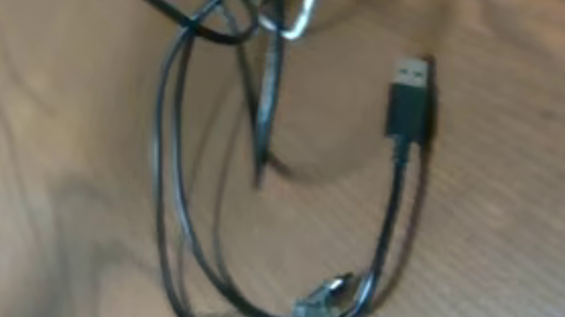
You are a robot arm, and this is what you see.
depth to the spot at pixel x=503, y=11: 243 mm
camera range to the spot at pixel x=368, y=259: 258 mm
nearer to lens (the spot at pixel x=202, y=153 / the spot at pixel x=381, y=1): the spot at pixel x=381, y=1
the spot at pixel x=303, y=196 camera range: 293 mm
